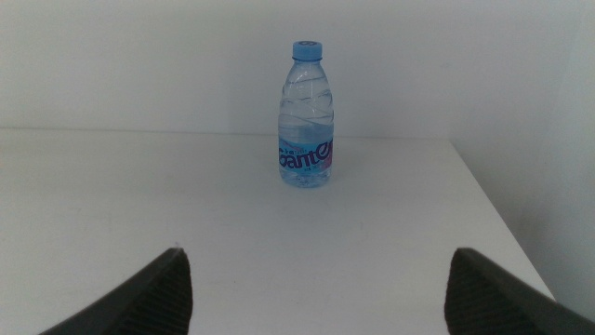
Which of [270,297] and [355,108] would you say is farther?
[355,108]

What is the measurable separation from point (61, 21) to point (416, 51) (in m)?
0.49

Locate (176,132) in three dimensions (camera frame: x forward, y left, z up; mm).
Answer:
(656, 180, 58)

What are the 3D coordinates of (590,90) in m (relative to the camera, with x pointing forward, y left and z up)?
(0.530, -0.378, 0.100)

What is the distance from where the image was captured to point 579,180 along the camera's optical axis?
21.53 inches

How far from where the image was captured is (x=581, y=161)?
0.54 metres

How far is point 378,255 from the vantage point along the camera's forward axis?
0.40 metres

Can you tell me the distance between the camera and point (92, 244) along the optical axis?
40.8 cm

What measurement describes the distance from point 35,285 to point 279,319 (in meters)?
0.21

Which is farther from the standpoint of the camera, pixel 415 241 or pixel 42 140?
pixel 42 140

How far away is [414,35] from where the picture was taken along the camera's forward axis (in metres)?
0.57

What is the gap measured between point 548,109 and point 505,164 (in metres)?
0.10

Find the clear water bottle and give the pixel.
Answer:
(306, 115)

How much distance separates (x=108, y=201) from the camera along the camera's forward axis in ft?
1.56

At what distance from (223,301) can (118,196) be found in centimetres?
21.5

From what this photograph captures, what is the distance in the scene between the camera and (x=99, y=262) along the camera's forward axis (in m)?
0.38

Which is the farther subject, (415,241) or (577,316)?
(415,241)

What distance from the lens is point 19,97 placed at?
2.090 ft
